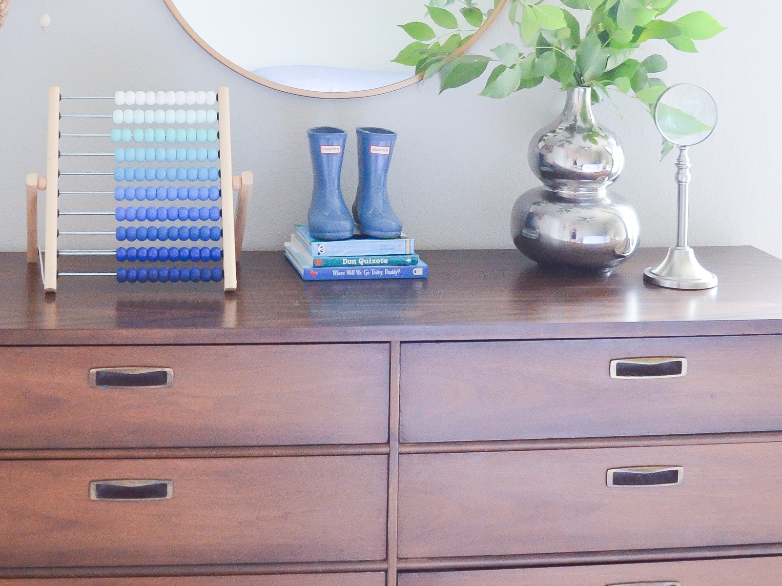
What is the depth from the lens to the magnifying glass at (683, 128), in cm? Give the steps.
Edge pixels: (680, 83), (680, 289)
Real span parallel to the image plane ~ 35.8 cm
Apparent span = 289 - 83 = 206 px
Focal length ~ 1110 px
Distance = focal length * real span / apparent span = 1110 * 35.8 / 206 = 192.9 cm
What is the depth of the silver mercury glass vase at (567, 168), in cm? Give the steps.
Edge pixels: (577, 87), (577, 268)
Real span parallel to the image plane ~ 32.2 cm
Apparent span = 268 - 87 = 181 px
Distance = focal length * real span / apparent span = 1110 * 32.2 / 181 = 197.5 cm
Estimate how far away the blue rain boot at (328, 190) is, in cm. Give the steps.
Edge pixels: (331, 126), (331, 240)
Real span parallel to the image plane ~ 20.0 cm
Apparent span = 240 - 126 = 114 px
Distance = focal length * real span / apparent span = 1110 * 20.0 / 114 = 194.7 cm
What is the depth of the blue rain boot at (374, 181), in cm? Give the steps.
Edge pixels: (372, 126), (379, 238)
Real span parallel to the image plane ~ 20.0 cm
Apparent span = sqrt((379 - 372)**2 + (238 - 126)**2) = 112 px
Distance = focal length * real span / apparent span = 1110 * 20.0 / 112 = 198.2 cm
